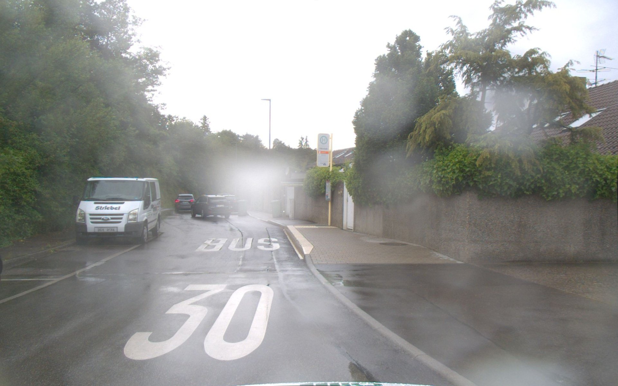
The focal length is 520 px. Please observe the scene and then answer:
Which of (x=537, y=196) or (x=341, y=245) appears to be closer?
(x=537, y=196)

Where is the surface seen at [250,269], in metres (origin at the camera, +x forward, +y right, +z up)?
(10.41, -1.27, -1.51)

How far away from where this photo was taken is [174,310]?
6.92m

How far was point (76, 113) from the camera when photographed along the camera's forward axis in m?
19.8

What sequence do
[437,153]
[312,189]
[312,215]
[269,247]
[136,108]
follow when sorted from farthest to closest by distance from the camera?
[136,108] → [312,215] → [312,189] → [269,247] → [437,153]

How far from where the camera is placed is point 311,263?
10882mm

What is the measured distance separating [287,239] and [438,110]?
6.87m

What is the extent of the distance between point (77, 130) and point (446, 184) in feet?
44.5

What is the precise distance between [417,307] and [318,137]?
969cm

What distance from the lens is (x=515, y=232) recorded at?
1137 centimetres

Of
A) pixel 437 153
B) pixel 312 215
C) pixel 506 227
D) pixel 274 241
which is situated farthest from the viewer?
pixel 312 215

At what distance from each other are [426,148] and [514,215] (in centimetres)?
273

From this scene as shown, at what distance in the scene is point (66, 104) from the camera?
20.9 m

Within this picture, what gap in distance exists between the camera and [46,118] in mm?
17432

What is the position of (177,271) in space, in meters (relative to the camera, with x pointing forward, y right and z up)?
(10.24, -2.69, -1.54)

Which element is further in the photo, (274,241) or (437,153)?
(274,241)

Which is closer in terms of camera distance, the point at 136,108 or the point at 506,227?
the point at 506,227

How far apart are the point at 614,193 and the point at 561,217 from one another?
1.32m

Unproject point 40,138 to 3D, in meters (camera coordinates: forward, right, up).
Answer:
(17.34, -9.12, 1.65)

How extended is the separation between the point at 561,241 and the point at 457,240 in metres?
2.24

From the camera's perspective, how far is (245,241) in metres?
16.2

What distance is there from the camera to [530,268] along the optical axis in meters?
10.5

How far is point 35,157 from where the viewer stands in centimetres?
1635
